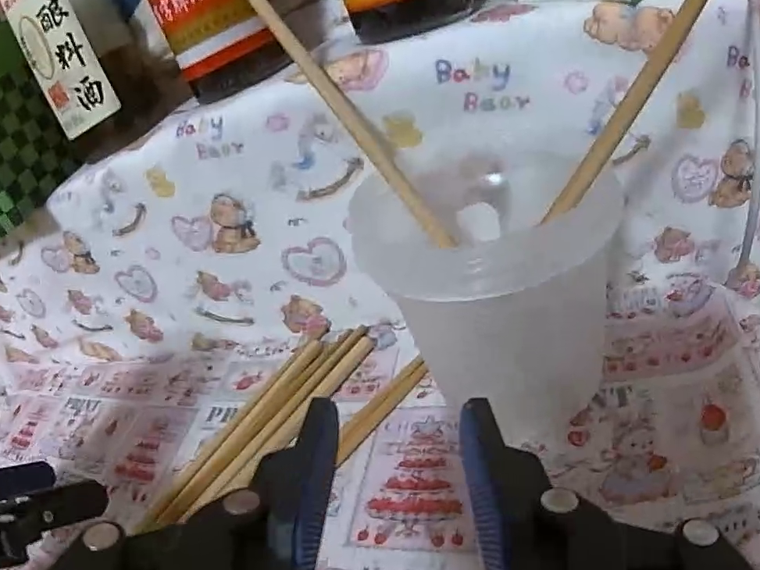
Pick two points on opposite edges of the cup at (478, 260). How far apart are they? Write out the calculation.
Physical span: about 10.9 cm
Opposite edges: (461, 404), (493, 149)
Apparent span = sqrt((493 - 461)^2 + (404 - 149)^2) = 257 px
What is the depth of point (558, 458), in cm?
17.5
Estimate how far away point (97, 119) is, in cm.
23.6
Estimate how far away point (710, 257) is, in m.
0.215
